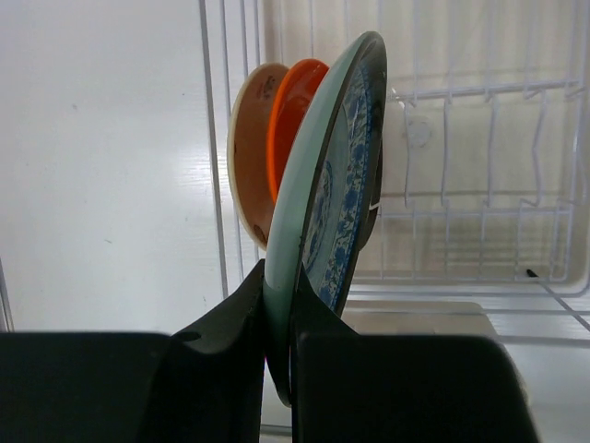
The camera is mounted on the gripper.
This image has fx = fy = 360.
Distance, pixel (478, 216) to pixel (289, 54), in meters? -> 0.248 meters
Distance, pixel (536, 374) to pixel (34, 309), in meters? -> 0.642 meters
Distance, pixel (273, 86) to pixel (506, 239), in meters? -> 0.267 meters
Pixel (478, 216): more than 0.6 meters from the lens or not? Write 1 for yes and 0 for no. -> 0
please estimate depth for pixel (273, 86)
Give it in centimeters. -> 26.2 centimeters
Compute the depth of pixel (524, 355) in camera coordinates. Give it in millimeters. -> 390 millimeters
